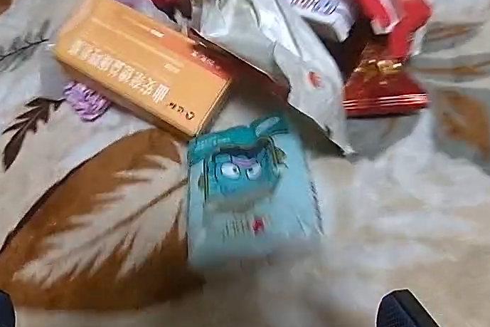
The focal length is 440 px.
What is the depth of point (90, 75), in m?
0.24
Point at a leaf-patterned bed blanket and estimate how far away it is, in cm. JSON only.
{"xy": [454, 244], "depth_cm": 16.4}
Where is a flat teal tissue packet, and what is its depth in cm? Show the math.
Location: (249, 190)
Edges: (185, 204), (311, 175)
Apparent size = √((311 − 185)² + (204 − 175)²) = 129 px
Real size ≈ 5.6 cm
Depth = focal length × real size / apparent size = 440 × 5.6 / 129 = 19.1 cm
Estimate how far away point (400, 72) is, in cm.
20.1
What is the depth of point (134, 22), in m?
0.24
